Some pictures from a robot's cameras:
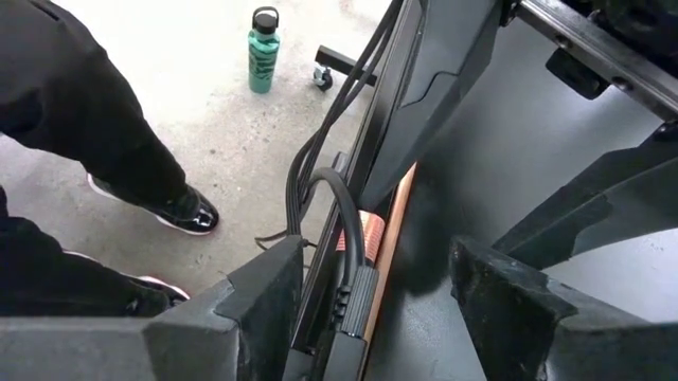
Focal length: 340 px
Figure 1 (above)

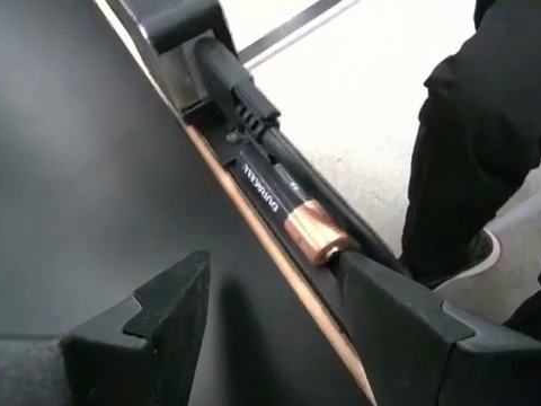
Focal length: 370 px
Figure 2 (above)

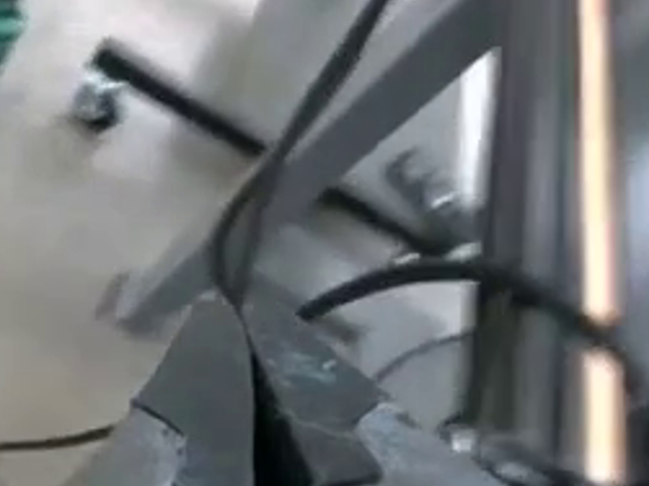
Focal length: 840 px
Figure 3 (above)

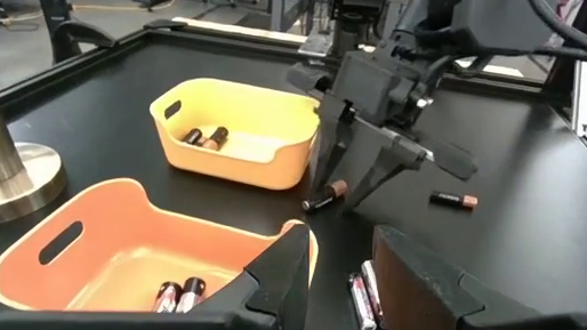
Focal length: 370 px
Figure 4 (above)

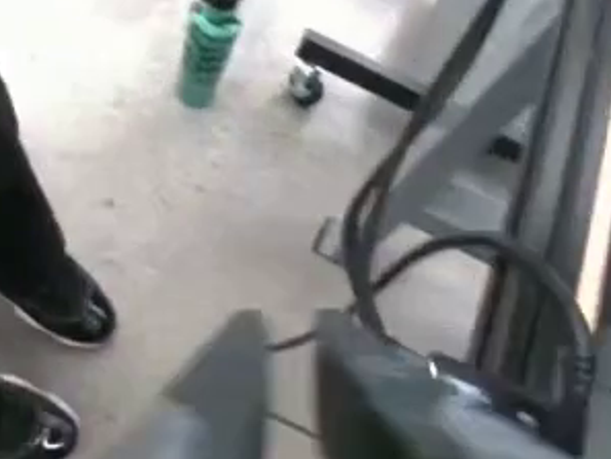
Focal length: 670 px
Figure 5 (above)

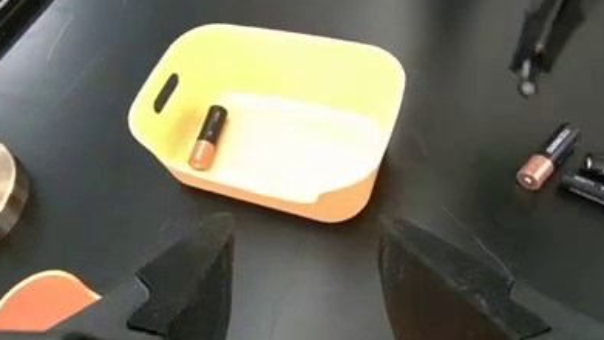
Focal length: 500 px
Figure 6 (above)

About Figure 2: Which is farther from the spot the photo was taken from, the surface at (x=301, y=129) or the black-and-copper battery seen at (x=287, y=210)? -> The surface at (x=301, y=129).
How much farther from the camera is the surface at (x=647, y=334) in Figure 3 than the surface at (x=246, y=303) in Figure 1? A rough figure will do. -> 8 in.
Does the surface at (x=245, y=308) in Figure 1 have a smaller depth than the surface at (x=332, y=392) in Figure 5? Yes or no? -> Yes.
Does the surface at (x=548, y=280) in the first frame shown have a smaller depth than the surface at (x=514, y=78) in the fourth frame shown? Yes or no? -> Yes.
